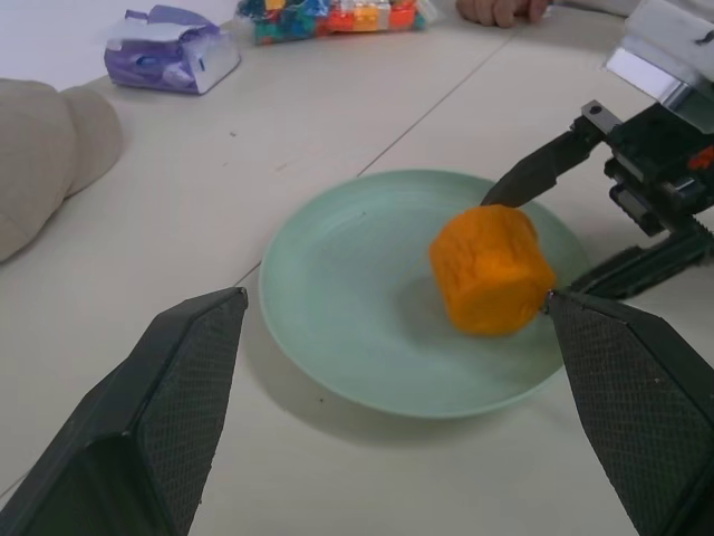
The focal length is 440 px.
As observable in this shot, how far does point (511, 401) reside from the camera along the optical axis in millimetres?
210

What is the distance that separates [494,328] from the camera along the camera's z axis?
239mm

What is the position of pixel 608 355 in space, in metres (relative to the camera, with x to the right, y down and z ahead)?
(0.046, 0.016, 0.080)

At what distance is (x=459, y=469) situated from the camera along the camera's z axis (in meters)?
0.20

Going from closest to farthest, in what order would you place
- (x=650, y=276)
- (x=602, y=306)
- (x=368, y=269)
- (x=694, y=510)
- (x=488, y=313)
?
(x=694, y=510), (x=602, y=306), (x=650, y=276), (x=488, y=313), (x=368, y=269)

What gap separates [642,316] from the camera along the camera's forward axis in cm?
7.8

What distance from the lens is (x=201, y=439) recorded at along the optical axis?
75mm

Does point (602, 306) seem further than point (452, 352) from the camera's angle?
No

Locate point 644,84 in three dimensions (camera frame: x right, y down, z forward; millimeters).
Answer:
(113, -73, 171)

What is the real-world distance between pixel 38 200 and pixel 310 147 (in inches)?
8.89

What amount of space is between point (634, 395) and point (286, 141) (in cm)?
39.8

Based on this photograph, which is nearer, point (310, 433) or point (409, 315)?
point (310, 433)

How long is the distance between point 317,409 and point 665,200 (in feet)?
0.63

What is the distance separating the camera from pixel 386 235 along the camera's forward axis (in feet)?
1.03

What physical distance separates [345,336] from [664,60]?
19.1 cm

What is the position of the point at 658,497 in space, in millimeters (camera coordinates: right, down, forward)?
(46, 35, 66)

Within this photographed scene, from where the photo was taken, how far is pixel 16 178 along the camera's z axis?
0.33 m

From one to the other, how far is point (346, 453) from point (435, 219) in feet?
0.58

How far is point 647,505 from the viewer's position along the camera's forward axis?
0.07 meters

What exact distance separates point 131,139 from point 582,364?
0.48 m

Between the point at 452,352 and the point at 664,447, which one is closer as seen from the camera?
the point at 664,447

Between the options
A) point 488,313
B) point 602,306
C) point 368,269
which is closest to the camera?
point 602,306

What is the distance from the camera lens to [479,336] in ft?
0.81
